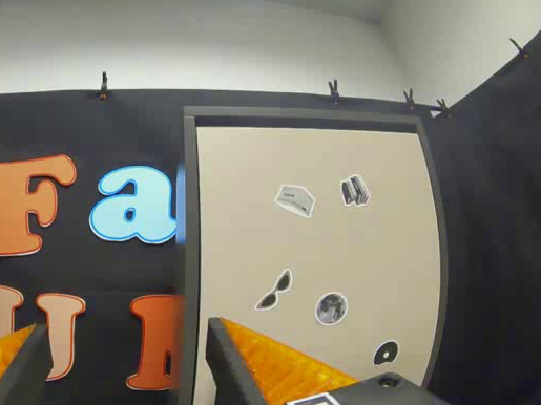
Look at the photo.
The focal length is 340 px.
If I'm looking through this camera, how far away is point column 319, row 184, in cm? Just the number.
43.0
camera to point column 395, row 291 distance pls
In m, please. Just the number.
0.430
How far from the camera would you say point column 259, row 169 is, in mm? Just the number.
411
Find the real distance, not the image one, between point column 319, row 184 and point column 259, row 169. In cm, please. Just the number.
8.2
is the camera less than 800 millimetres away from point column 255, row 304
yes
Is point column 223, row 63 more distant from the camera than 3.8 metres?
no
